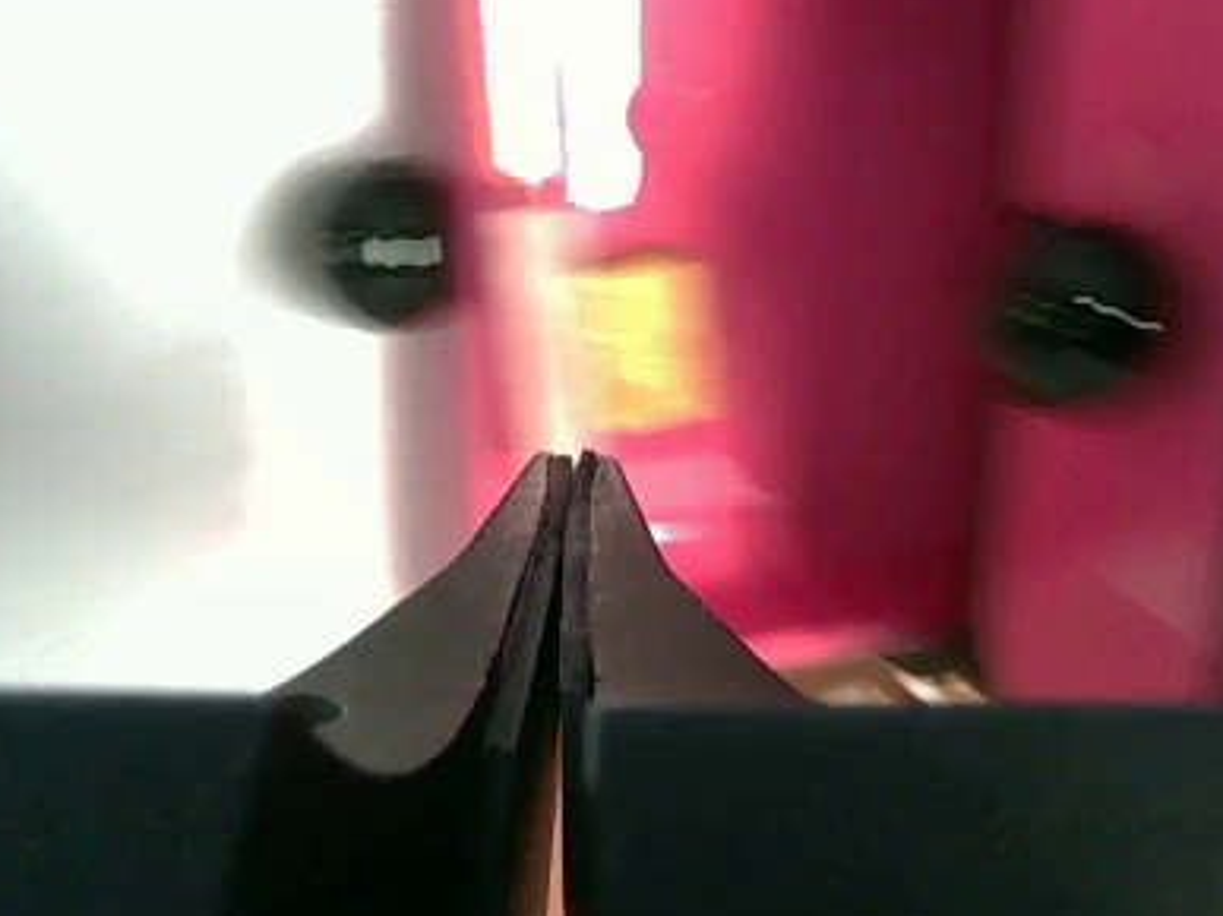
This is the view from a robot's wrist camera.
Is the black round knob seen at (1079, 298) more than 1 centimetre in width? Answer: Yes
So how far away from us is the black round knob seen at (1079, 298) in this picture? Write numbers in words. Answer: Eighteen centimetres
